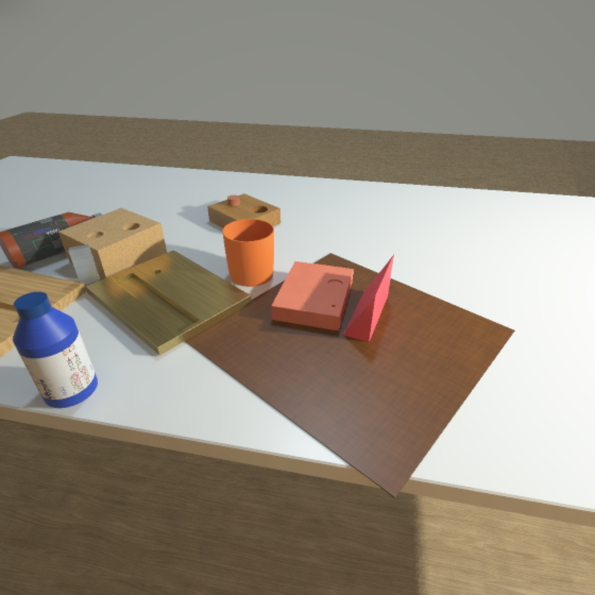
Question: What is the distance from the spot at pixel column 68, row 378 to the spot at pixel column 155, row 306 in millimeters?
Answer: ~181 mm

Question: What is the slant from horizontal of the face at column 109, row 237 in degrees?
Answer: ~0 deg

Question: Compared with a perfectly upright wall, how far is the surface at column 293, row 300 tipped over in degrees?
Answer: ~90 deg

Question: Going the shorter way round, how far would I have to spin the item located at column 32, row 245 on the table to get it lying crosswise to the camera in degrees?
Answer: ~46 deg

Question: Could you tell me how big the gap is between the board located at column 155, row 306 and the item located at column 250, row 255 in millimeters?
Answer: ~17 mm

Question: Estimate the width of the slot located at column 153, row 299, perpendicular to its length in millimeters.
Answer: ~34 mm

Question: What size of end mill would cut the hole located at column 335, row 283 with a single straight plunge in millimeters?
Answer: ~23 mm

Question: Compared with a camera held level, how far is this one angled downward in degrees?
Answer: ~36 deg

